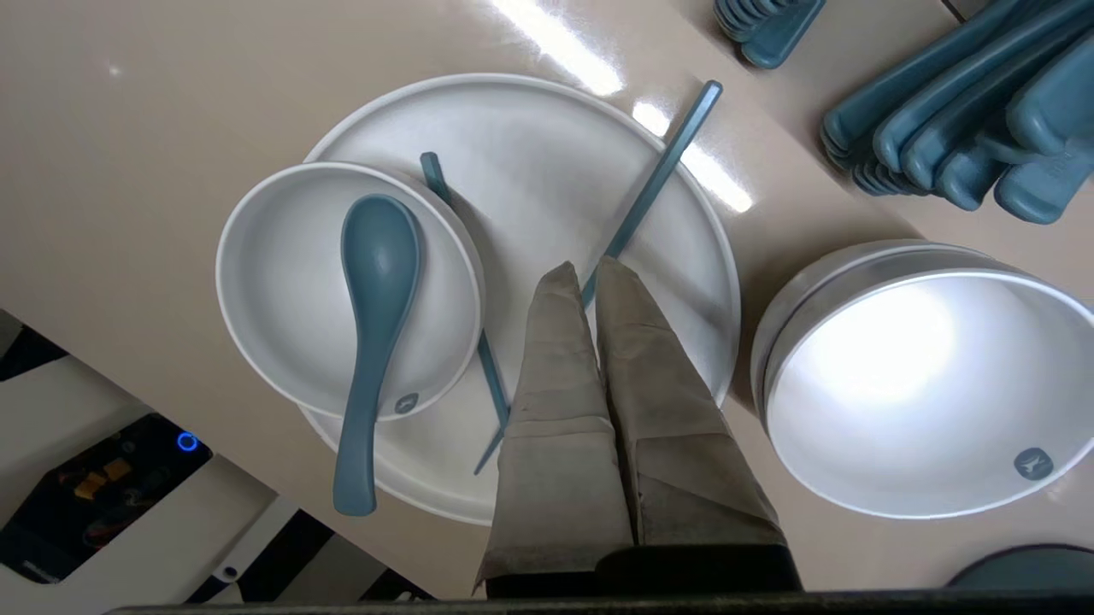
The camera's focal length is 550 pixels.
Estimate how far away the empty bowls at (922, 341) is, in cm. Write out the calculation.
Physical span ≈ 11.6 cm
Opposite edges: (922, 240), (922, 518)
Apparent span = 518 − 240 = 278 px
Distance = focal length × physical span ÷ apparent span = 550 × 11.6 ÷ 278 = 22.9 cm
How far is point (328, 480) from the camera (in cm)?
34.7
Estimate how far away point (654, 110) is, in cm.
25.7
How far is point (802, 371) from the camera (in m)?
0.243
